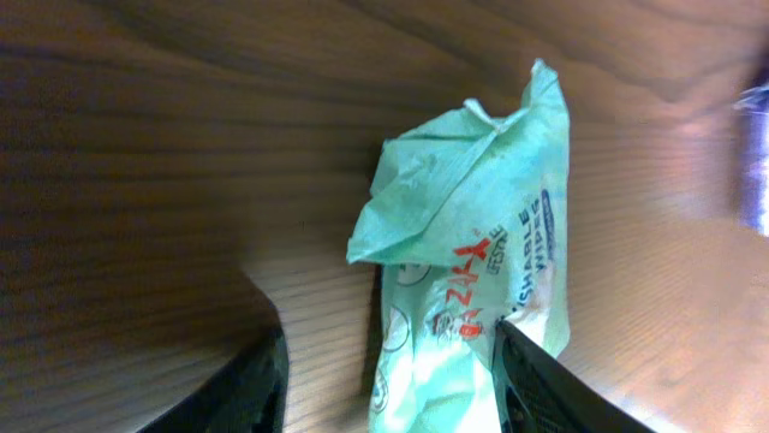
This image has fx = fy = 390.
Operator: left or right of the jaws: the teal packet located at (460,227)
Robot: right
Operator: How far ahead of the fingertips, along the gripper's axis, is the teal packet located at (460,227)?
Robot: 0.015 meters
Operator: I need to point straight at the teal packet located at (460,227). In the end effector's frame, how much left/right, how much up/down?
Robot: 0.020 meters to the right; 0.028 meters up
